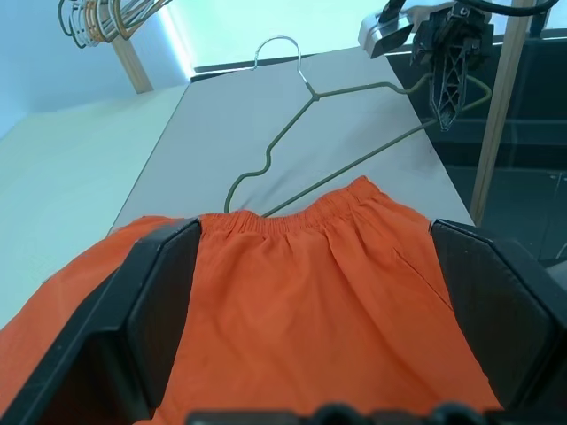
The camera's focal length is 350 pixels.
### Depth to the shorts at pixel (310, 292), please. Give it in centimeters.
~26.2 centimeters.

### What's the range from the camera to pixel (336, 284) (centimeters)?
~26.5 centimeters.

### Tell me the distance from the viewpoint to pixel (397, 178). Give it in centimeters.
~37.1 centimeters.

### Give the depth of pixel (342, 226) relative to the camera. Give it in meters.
~0.305 meters.

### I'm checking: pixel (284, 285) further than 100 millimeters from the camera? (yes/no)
Yes.

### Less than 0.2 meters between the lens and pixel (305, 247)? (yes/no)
No.

